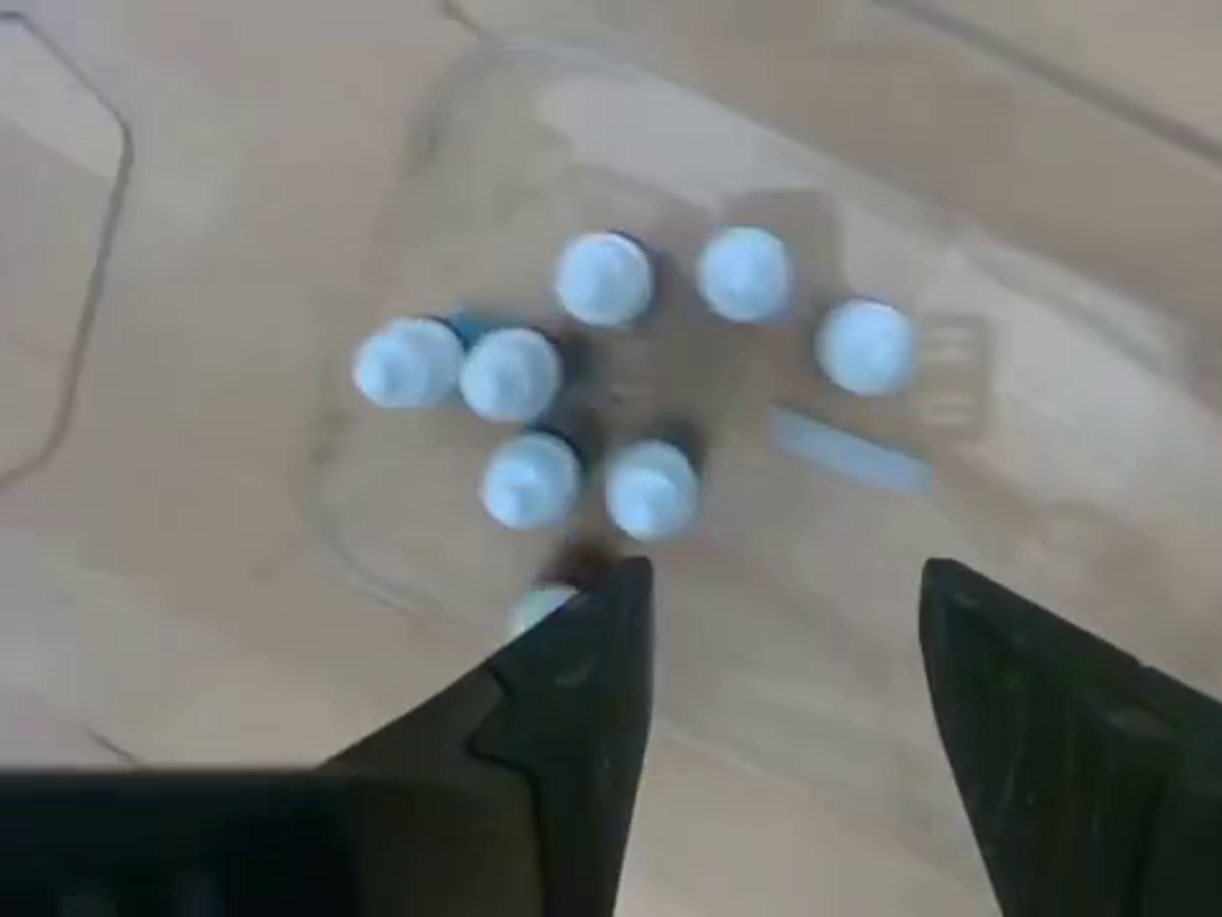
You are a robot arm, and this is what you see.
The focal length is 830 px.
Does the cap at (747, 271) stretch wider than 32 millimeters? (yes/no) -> no
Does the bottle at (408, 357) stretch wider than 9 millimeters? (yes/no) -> yes
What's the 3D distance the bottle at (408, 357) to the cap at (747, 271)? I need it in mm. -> Around 67 millimeters.
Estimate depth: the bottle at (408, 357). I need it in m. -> Somewhere near 0.158 meters.
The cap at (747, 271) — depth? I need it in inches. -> Maybe 6.1 inches.
